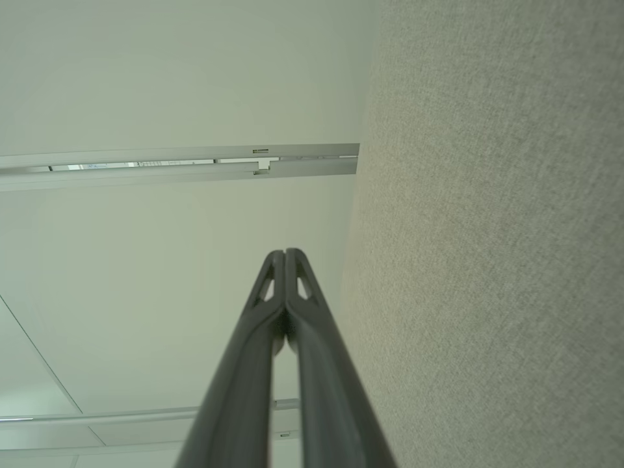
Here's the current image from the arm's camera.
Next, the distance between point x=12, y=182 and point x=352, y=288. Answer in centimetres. About 69.7 cm.
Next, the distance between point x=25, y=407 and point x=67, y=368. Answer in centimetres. About 30.4 cm.
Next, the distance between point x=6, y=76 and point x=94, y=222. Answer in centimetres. About 30.6 cm.
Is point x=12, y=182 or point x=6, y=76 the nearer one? Should be point x=6, y=76.
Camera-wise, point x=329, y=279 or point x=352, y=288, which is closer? Closer: point x=352, y=288
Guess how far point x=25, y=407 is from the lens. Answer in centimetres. About 94.6 cm from the camera.
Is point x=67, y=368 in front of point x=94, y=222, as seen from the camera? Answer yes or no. No
